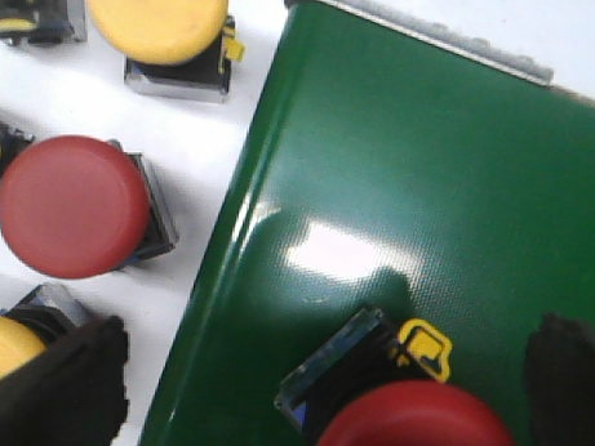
[request] What depth would a depth sensor at the camera report for the spot at (93, 306) (inches)? Answer in JSON.
[reply] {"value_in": 9.7}
[request] What depth would a depth sensor at the camera report for the spot at (176, 250) (inches)? Answer in JSON.
[reply] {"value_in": 9.8}
[request] What depth would a depth sensor at the camera report for the spot at (65, 13) (inches)? Answer in JSON.
[reply] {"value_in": 8.6}
[request] What depth would a depth sensor at the camera report for the spot at (288, 441) (inches)? Answer in JSON.
[reply] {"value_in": 7.1}
[request] What depth would a depth sensor at the camera report for the spot at (473, 130) (inches)? Answer in JSON.
[reply] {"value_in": 7.2}
